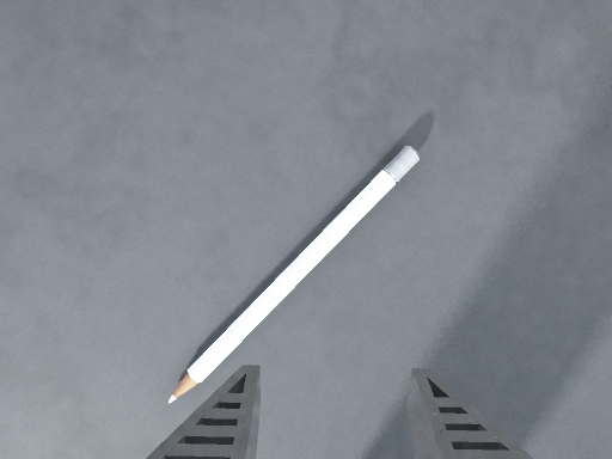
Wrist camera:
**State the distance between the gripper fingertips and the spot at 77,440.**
125mm

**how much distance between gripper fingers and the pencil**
63mm

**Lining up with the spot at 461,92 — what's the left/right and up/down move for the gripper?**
Right: 53mm / up: 61mm

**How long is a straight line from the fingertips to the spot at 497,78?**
138mm

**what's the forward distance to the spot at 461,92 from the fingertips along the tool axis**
98mm

